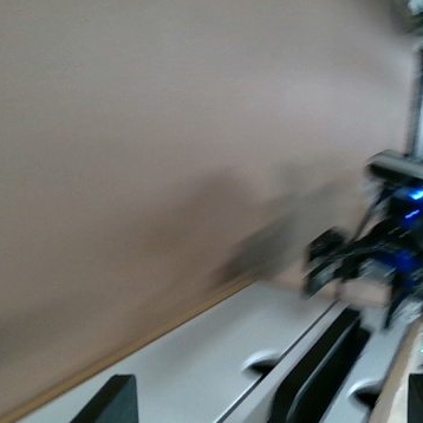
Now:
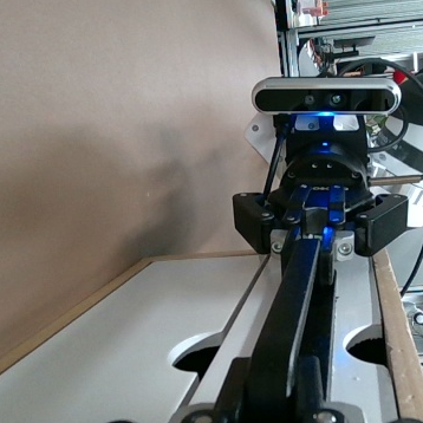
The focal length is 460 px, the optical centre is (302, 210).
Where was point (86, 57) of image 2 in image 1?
[246, 124]
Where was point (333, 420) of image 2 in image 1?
on the gripper
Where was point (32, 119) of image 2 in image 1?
[203, 170]
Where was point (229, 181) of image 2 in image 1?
[334, 211]
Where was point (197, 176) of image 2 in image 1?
[307, 207]
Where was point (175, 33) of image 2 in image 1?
[316, 94]
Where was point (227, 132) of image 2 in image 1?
[343, 170]
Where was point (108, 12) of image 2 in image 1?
[268, 88]
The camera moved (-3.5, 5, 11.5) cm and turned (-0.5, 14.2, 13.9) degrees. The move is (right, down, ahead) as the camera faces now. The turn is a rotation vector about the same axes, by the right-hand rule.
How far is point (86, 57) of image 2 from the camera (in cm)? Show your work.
Same point in image 1: (246, 124)
Lens distortion: small
Without the rotation = (246, 124) rotated by (0.5, -14.2, -13.9) degrees = (103, 145)
Shift in y = 145 - 57 = 88 px
Pixels from centre = 145 - 210 = -65 px
Depth = (focal length * move down - pixels from centre * move ahead) / shift = (460 * 5 - (-65) * 11.5) / 88 = (2300 - (-747.5)) / 88 = 3047.5 / 88 = 34.6 cm
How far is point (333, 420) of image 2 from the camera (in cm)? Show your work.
Same point in image 1: it moves with the camera, so can't triangulate
Depth: about 11.6 cm
